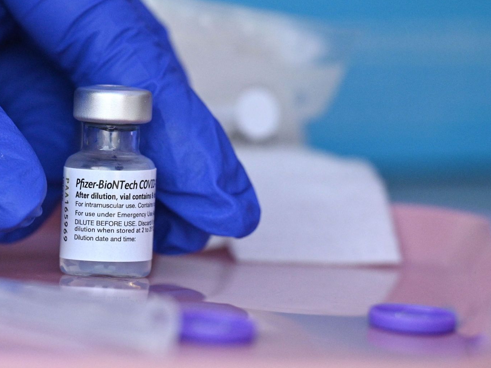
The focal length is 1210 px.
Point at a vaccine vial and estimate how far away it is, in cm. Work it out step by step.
Location: (108, 187)
Edges: (106, 276), (113, 85)
Span in pixels = √((113 − 106)² + (276 − 85)²) = 191 px
Physical span ≈ 3.3 cm
Depth = focal length × physical span ÷ span in pixels = 1210 × 3.3 ÷ 191 = 20.9 cm
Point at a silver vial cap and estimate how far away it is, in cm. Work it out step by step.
Location: (112, 105)
Edges: (75, 103), (151, 107)
Span in pixels = √((151 − 75)² + (107 − 103)²) = 76 px
Physical span ≈ 1.3 cm
Depth = focal length × physical span ÷ span in pixels = 1210 × 1.3 ÷ 76 = 20.7 cm
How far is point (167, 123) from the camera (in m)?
0.23
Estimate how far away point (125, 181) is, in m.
0.21
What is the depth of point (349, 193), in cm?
27.3
